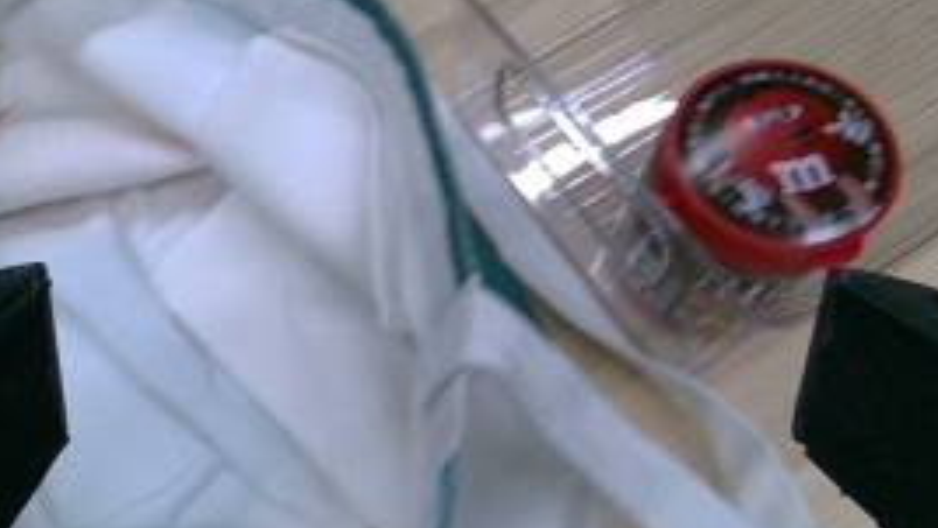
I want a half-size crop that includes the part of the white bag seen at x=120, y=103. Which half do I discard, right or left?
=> right
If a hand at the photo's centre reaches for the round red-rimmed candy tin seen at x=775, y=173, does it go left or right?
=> right
